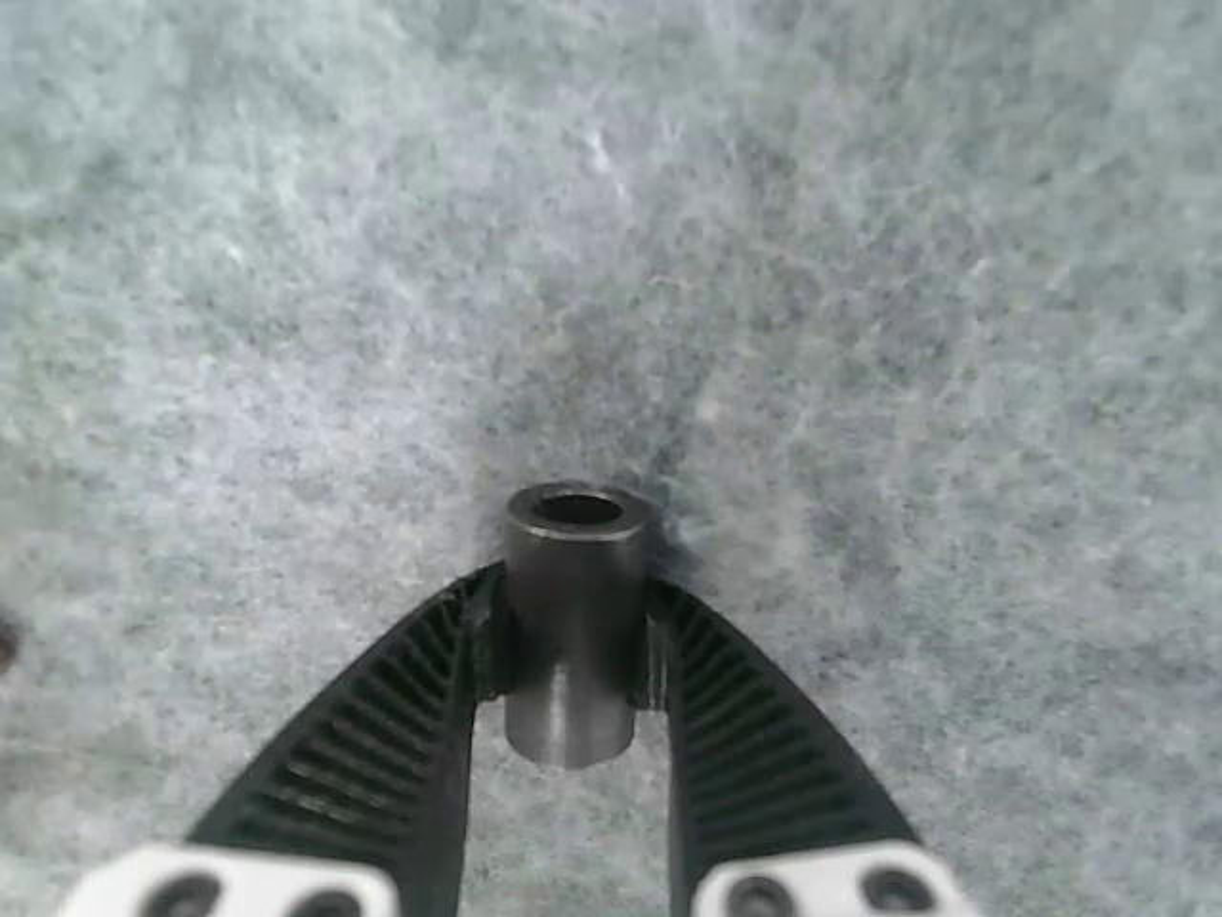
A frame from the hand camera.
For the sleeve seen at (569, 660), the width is 1.8 cm.
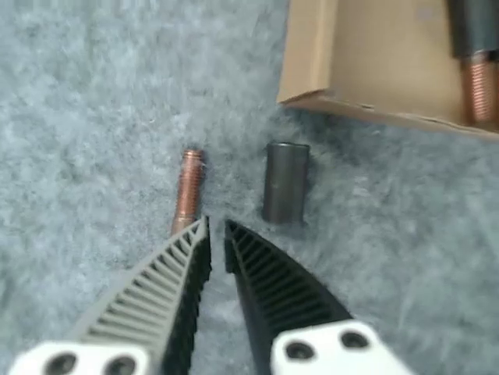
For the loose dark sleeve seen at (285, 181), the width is 1.9 cm.
